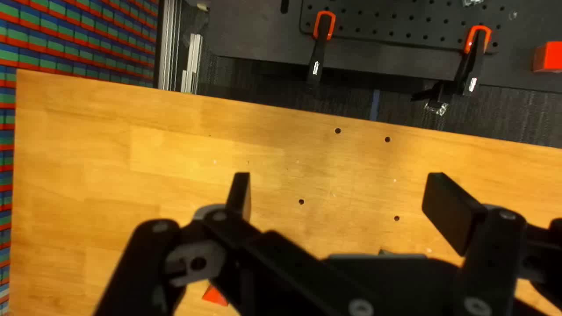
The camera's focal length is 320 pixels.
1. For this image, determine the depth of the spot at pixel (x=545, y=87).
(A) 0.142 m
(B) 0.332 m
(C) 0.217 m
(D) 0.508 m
(D)
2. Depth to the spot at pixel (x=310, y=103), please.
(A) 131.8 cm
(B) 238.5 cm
(A)
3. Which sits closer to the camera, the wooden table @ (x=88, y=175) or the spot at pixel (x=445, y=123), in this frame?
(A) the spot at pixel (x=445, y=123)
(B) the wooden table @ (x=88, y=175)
(B)
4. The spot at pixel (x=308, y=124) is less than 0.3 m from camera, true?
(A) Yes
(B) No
(B)
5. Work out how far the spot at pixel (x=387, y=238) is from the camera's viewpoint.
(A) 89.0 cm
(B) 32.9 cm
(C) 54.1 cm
(C)
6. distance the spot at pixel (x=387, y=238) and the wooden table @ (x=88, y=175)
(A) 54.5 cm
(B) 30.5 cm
(A)
